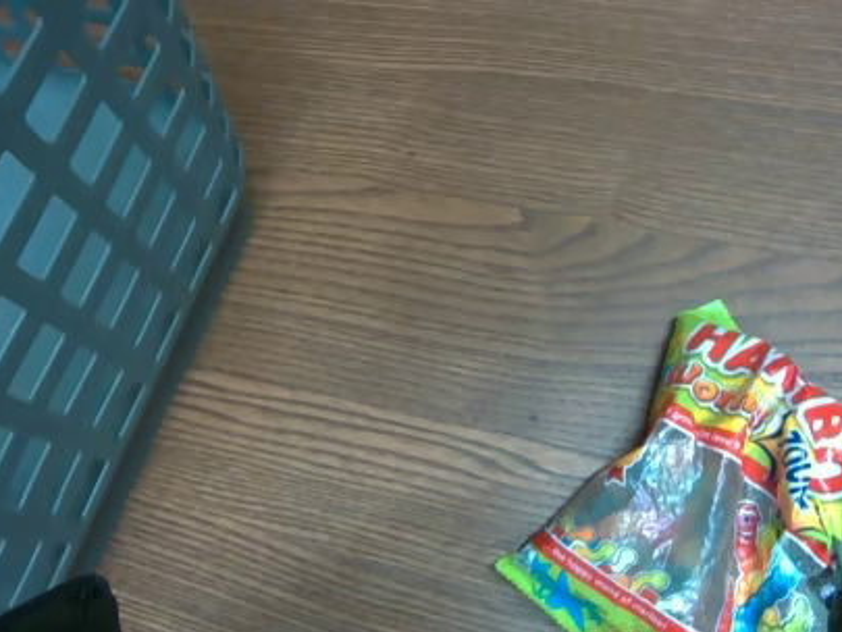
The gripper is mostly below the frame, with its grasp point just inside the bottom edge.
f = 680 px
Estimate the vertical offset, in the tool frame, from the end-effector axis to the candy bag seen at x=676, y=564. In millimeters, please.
Down: 112 mm
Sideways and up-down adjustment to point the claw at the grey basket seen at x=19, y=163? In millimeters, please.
Left: 131 mm, up: 42 mm
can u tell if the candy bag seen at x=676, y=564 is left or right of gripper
Right
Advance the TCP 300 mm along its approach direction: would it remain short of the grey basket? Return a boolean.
False
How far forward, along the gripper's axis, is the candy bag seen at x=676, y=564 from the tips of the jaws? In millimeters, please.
~136 mm
